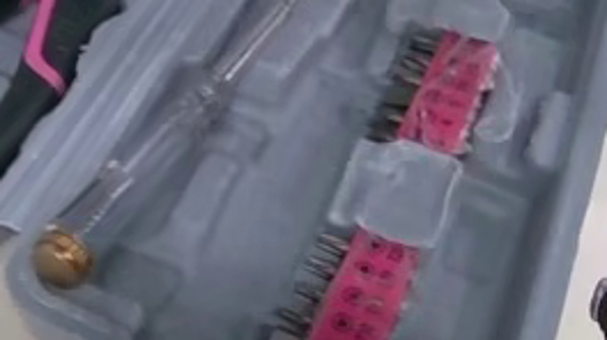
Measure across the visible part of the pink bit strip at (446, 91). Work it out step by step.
True size: about 1.6 cm
Endpoints: (424, 83), (480, 105)
Apparent size = sqrt((480 - 424)^2 + (105 - 83)^2) = 60 px
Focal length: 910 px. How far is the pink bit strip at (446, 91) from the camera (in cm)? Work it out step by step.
Distance from the camera = focal length * true size / apparent size = 910 * 1.6 / 60 = 24.3 cm
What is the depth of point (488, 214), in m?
0.236
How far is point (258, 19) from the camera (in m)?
0.264
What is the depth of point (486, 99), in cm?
25.4
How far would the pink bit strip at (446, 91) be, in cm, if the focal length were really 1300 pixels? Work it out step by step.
Distance from the camera = focal length * true size / apparent size = 1300 * 1.6 / 60 = 34.7 cm
